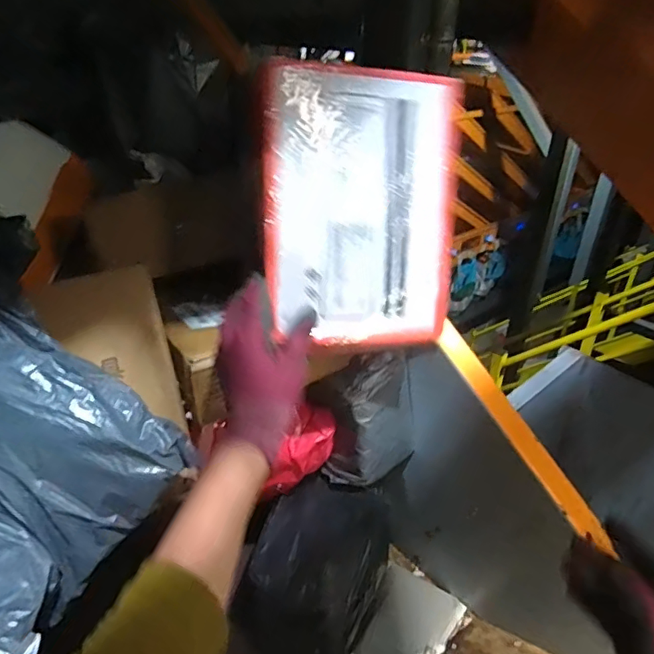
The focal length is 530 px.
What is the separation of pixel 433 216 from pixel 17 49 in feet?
2.005

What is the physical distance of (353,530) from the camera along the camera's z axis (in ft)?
2.013

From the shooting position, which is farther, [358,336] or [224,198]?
[224,198]

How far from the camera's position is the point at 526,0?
80.27 inches

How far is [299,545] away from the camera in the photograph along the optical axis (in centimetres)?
59.1

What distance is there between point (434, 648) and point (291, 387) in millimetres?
451

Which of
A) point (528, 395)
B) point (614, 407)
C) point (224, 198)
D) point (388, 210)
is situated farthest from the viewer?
point (614, 407)

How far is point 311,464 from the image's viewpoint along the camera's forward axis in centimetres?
64.2

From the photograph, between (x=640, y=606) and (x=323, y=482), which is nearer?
(x=640, y=606)

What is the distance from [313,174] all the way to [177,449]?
25.8 cm

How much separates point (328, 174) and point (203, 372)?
223 mm

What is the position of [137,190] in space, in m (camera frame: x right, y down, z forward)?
(-0.220, -0.158, 0.608)

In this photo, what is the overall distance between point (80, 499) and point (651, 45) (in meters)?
2.495

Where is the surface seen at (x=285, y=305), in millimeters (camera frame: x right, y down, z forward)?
(-38, -19, 476)

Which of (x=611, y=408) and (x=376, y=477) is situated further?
(x=611, y=408)

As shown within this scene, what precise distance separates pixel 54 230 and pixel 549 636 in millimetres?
818

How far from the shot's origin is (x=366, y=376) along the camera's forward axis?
23.22 inches

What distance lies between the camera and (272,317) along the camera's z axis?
1.534 ft

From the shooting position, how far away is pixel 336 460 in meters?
0.671

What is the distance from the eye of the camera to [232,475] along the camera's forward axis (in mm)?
402

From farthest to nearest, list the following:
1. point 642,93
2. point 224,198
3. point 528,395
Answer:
point 642,93 → point 528,395 → point 224,198

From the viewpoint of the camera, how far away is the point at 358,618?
2.082 ft

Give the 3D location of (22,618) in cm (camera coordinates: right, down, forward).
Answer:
(-20.9, 20.0, 36.1)
